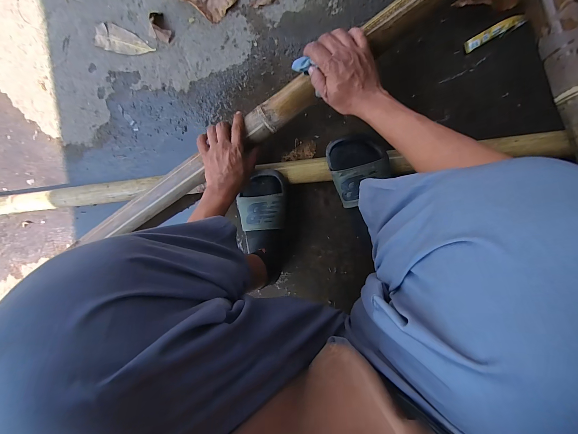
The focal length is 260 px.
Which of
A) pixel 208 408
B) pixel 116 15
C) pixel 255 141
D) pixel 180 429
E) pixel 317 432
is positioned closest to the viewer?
pixel 180 429

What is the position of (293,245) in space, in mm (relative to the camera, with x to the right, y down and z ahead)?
(12, 74, 668)

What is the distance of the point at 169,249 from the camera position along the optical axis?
0.23 metres

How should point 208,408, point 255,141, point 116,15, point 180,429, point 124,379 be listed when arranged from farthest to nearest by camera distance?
point 116,15, point 255,141, point 208,408, point 180,429, point 124,379

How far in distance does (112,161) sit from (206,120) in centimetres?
28.0

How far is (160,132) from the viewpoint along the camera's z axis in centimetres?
66.1

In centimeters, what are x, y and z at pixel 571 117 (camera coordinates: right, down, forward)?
(51.3, -18.1, 46.6)

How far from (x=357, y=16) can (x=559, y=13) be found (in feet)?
1.17

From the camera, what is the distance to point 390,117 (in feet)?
1.31

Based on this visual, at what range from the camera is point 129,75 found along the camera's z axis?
2.130 feet

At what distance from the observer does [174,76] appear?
631mm

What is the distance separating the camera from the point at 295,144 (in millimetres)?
628

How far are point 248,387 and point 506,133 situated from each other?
70.0 centimetres

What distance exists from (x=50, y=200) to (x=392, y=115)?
866 mm

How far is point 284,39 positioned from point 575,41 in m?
0.54

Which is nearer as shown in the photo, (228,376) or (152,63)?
(228,376)

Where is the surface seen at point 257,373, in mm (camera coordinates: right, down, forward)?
(-30, 146, 239)

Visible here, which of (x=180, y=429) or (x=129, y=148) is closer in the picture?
(x=180, y=429)

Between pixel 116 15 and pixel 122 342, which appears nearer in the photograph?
pixel 122 342

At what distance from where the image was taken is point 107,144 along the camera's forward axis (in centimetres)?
67.7

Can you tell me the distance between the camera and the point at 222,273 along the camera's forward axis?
10.28 inches

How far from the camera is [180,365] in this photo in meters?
0.16

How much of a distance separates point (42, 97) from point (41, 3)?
0.24 m
